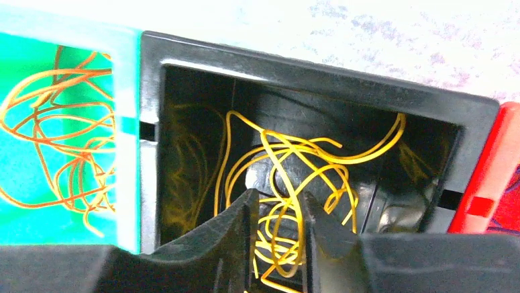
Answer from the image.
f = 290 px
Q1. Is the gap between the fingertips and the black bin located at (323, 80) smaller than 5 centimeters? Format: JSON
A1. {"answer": false}

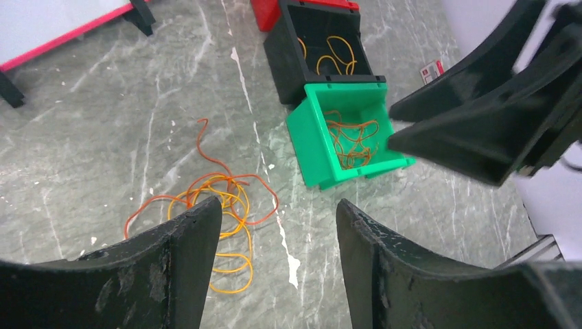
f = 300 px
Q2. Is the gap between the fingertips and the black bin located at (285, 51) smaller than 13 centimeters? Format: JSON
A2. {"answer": false}

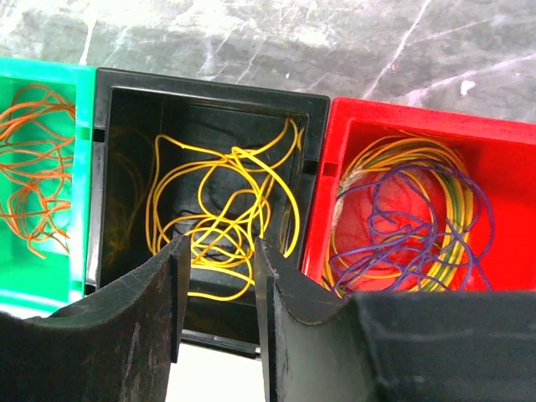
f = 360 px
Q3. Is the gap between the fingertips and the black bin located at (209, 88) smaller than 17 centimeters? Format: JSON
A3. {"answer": true}

